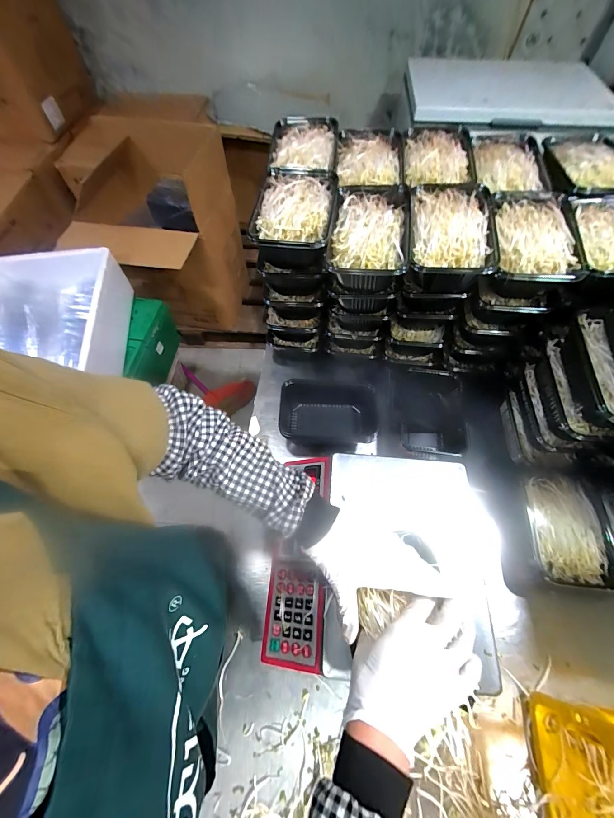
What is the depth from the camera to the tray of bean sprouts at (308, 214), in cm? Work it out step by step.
Opposite edges: (293, 173), (293, 272)
Actual span across the line of sight ≈ 16.0 cm
Span in the image = 272 - 173 = 99 px
Focal length ≈ 320 px
Depth = focal length × actual span / span in the image = 320 × 16.0 / 99 = 51.7 cm
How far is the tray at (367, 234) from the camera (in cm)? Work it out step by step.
Opposite edges: (367, 188), (367, 294)
Actual span across the line of sight ≈ 16.6 cm
Span in the image = 294 - 188 = 106 px
Depth = focal length × actual span / span in the image = 320 × 16.6 / 106 = 50.1 cm
